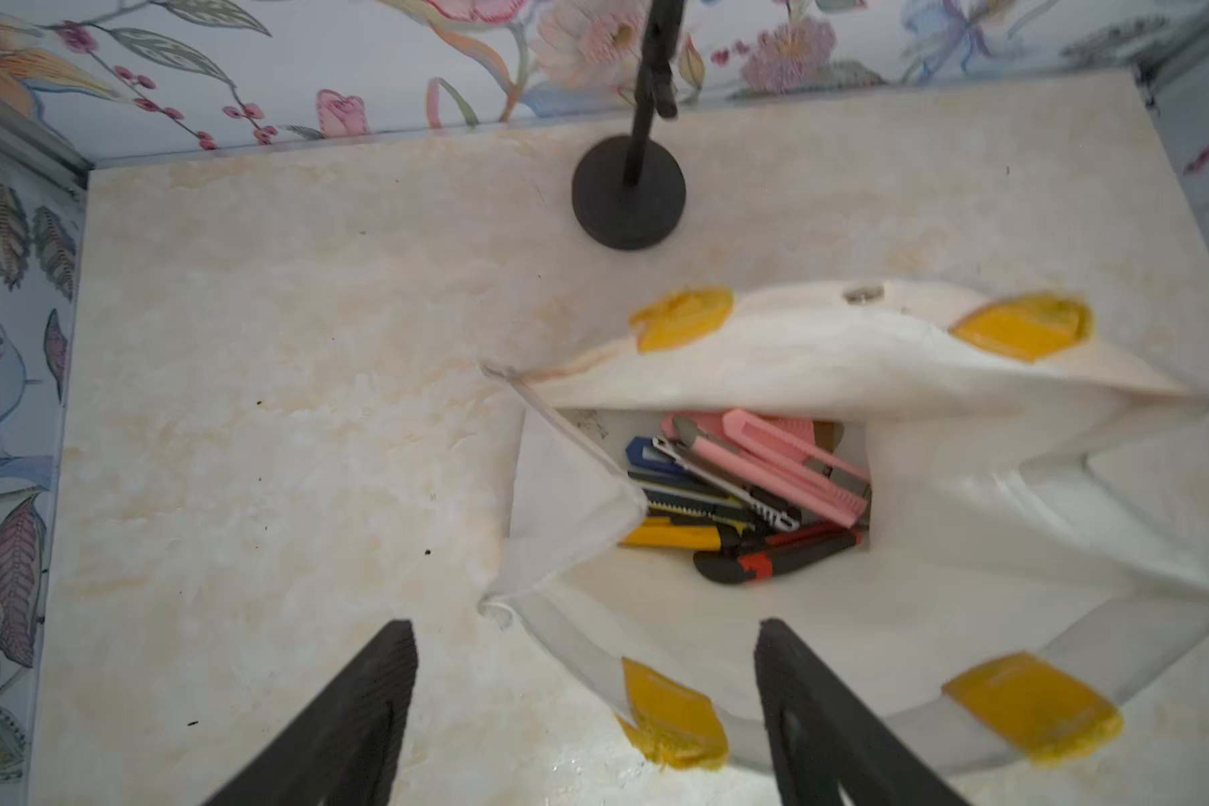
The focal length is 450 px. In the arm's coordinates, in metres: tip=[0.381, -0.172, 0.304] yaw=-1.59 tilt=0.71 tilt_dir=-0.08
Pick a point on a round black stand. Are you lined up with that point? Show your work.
Round black stand: at (629, 192)
Spot straight below the gripper: (573, 544)
Gap right in the picture ~ 0.052 m
Gap up in the picture ~ 0.300 m
Picture right, in the arm's axes = (cos(yaw), sin(yaw)) = (cos(-1.59), sin(-1.59)) = (-0.019, -1.000)
Picture up, in the arm's axes = (-sin(yaw), cos(yaw)) = (1.000, -0.019)
Move = gap right * picture right + gap up * picture up = 0.052 * (-0.019, -1.000) + 0.300 * (1.000, -0.019) = (0.299, -0.058) m
Goal = tip + move = (0.381, -0.172) + (0.299, -0.058) = (0.680, -0.230) m
Distance to move = sqrt(0.299**2 + (-0.058)**2) = 0.305 m
Lined up (within 0.02 m)? 0.305 >= 0.02, so no
